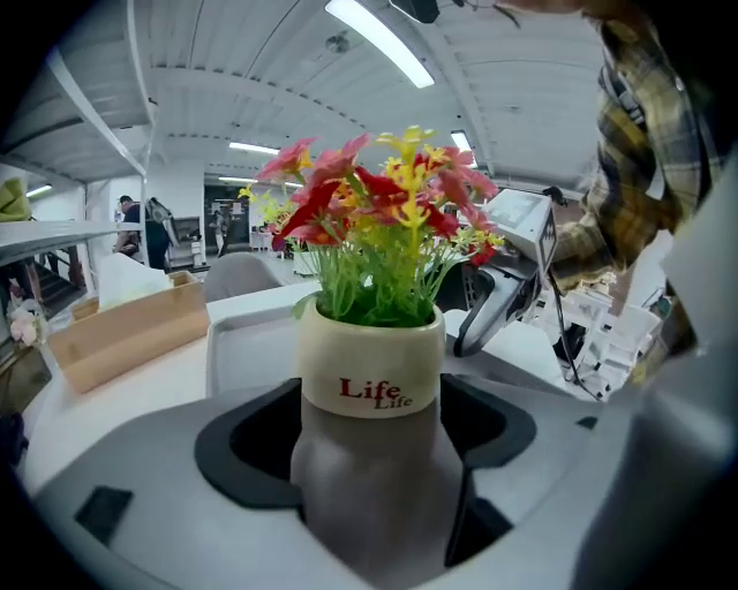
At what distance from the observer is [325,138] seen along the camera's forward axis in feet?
9.592

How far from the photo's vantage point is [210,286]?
24.98 inches

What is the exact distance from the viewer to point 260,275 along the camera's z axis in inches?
31.41

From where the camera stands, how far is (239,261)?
73.5cm

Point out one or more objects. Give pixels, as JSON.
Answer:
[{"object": "pot", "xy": [371, 369]}]

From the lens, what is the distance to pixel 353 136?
9.278ft

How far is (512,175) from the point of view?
296.4 centimetres
